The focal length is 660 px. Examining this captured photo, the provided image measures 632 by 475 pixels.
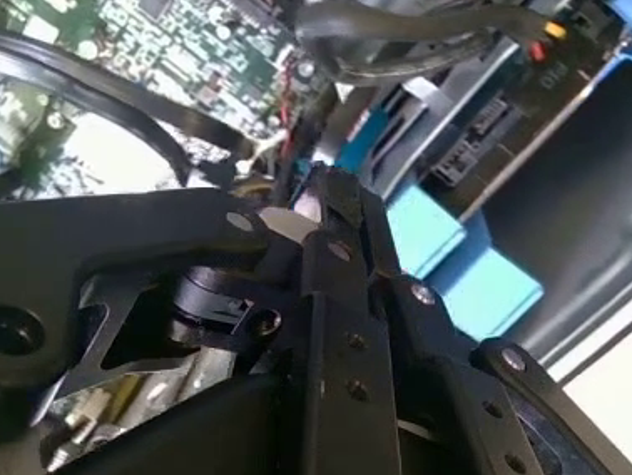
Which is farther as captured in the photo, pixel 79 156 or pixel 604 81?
pixel 79 156

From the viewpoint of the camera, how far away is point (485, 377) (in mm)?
97

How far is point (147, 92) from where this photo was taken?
0.583ft

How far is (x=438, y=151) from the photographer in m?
0.184

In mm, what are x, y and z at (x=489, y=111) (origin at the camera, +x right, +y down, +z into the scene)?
(47, -34, 178)

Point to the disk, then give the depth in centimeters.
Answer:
(504, 129), 17.8 centimeters

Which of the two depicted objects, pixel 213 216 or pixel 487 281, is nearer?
pixel 213 216

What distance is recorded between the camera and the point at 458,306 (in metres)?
0.197

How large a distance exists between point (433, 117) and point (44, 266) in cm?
14.3

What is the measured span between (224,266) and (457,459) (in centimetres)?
4.5

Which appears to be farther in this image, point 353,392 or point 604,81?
point 604,81

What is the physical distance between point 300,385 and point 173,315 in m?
0.031

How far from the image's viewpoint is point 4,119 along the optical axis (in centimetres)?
32.7

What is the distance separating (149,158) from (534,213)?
0.181 metres

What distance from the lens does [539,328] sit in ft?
0.690

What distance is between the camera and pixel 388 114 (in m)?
0.246

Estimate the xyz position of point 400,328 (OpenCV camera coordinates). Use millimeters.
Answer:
(14, 15, 111)

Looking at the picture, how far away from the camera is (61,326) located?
0.072 m
